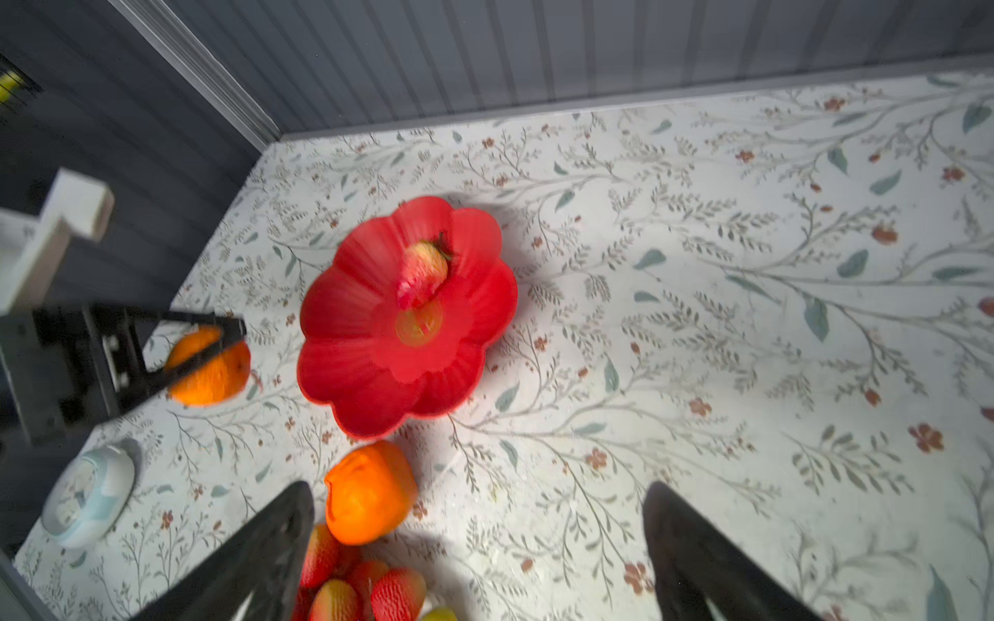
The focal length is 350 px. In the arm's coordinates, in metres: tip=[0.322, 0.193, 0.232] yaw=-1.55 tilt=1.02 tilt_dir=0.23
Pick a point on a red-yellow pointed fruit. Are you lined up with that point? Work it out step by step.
Red-yellow pointed fruit: at (322, 546)
Spot straight below the gripper: (567, 510)
Offset right in the picture ≈ -0.181 m
Offset up in the picture ≈ -0.021 m
Picture right, in the arm's axes = (cos(yaw), sin(yaw)) = (cos(-1.55), sin(-1.55)) = (0.021, -1.000)
Picture up, in the arm's axes = (-sin(yaw), cos(yaw)) = (1.000, 0.021)
Move = offset right * picture right + offset up * picture up = -0.181 * (0.021, -1.000) + (-0.021) * (1.000, 0.021) = (-0.025, 0.181) m
Goal = tip + move = (0.322, 0.193) + (-0.025, 0.181) = (0.297, 0.374) m
Length of the move = sqrt((-0.025)^2 + 0.181^2) = 0.183 m
Lined up (within 0.02 m)? 0.183 >= 0.02, so no
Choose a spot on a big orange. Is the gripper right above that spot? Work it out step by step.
Big orange: at (370, 484)
Spot straight below the gripper: (567, 510)
Offset right in the picture ≈ -0.144 m
Offset up in the picture ≈ 0.018 m
Picture right, in the arm's axes = (cos(yaw), sin(yaw)) = (cos(-1.55), sin(-1.55)) = (0.021, -1.000)
Picture up, in the arm's axes = (-sin(yaw), cos(yaw)) = (1.000, 0.021)
Move = offset right * picture right + offset up * picture up = -0.144 * (0.021, -1.000) + 0.018 * (1.000, 0.021) = (0.015, 0.144) m
Goal = tip + move = (0.322, 0.193) + (0.015, 0.144) = (0.337, 0.337) m
Length of the move = sqrt(0.015^2 + 0.144^2) = 0.145 m
Lined up (within 0.02 m)? 0.145 >= 0.02, so no
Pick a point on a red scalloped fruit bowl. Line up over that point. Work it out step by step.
Red scalloped fruit bowl: at (384, 376)
Spot straight below the gripper: (567, 510)
Offset right in the picture ≈ -0.180 m
Offset up in the picture ≈ 0.122 m
Picture right, in the arm's axes = (cos(yaw), sin(yaw)) = (cos(-1.55), sin(-1.55)) = (0.021, -1.000)
Picture up, in the arm's axes = (-sin(yaw), cos(yaw)) = (1.000, 0.021)
Move = offset right * picture right + offset up * picture up = -0.180 * (0.021, -1.000) + 0.122 * (1.000, 0.021) = (0.118, 0.183) m
Goal = tip + move = (0.322, 0.193) + (0.118, 0.183) = (0.440, 0.376) m
Length of the move = sqrt(0.118^2 + 0.183^2) = 0.218 m
Already lined up (within 0.02 m)? 0.218 >= 0.02, so no
